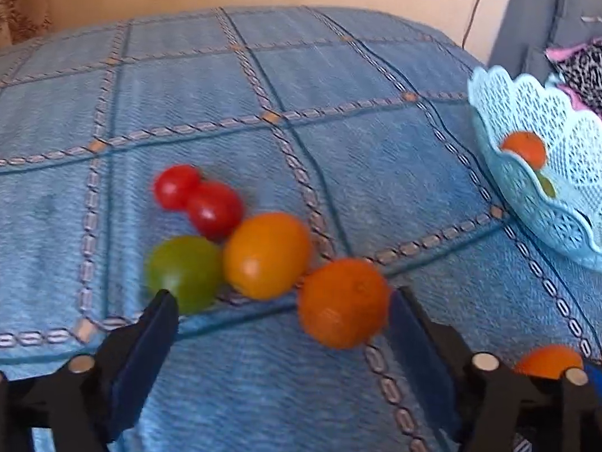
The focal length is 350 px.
(1) Which direction, right or left, in the image should the orange fruit seen at column 344, row 298 be carried to place it onto the green tomato seen at column 185, row 265?
Solution: left
(2) If a tape measure were stretched from the green tomato seen at column 185, row 265 to the orange fruit seen at column 344, row 298, which way would it unroll in the image, right or left?
Solution: right
